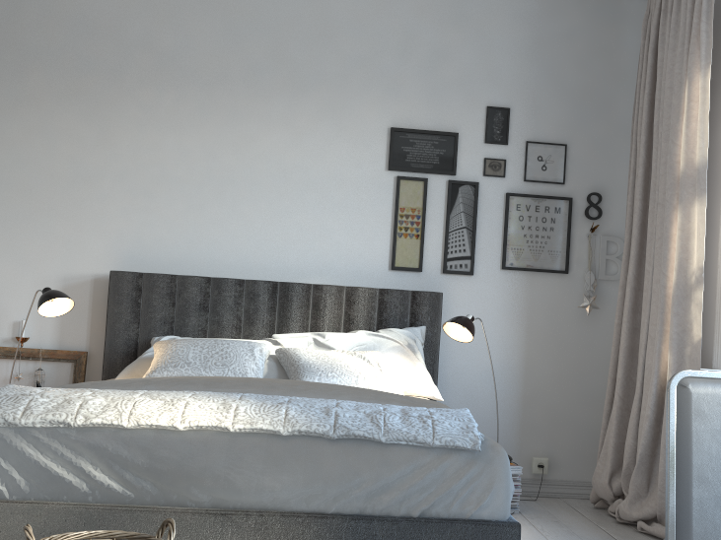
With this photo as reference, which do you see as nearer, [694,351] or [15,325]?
[694,351]

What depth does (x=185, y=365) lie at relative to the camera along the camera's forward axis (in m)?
3.72

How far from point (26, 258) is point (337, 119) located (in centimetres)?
176

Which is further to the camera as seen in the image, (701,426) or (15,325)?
(15,325)

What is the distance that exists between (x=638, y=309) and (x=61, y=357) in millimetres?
2905

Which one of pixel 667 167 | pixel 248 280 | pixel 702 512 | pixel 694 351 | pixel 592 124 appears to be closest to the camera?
pixel 702 512

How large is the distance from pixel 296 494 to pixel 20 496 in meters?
0.74

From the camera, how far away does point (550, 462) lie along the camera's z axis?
463cm

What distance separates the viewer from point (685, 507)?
1.59 metres

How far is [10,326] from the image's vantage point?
455cm

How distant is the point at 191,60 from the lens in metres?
4.68

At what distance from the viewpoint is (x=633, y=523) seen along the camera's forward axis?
13.0ft

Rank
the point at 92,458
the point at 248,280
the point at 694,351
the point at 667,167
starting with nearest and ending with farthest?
the point at 92,458 → the point at 694,351 → the point at 667,167 → the point at 248,280

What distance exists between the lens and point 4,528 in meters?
2.36

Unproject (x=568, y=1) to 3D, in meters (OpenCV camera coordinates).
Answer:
(1.14, -1.47, 4.79)

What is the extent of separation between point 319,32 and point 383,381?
199cm

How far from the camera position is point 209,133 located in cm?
466

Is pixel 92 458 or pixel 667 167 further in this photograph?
pixel 667 167

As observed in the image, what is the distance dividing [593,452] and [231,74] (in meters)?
2.80

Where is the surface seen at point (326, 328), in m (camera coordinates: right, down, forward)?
(-0.17, 0.30, 4.46)

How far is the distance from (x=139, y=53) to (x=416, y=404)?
2.56 meters

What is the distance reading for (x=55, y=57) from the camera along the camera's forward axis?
4.65 metres

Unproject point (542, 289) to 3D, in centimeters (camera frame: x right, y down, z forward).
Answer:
(99, 10, 469)
